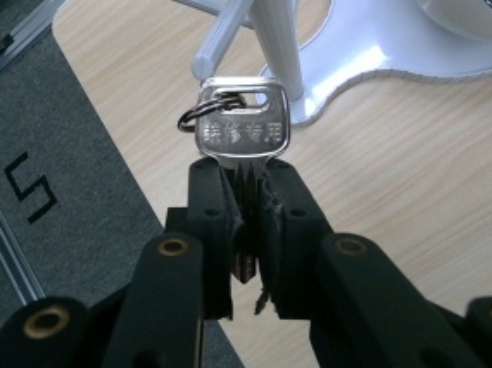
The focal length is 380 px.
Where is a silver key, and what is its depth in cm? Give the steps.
Pixel: (242, 135)
Opposite edges: (197, 124), (289, 124)
Apparent span = 289 - 197 = 92 px
Real span: about 2.7 cm
Depth = focal length * real span / apparent span = 380 * 2.7 / 92 = 11.2 cm
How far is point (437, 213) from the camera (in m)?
0.273
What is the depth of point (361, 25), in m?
0.285
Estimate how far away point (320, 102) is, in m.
0.291
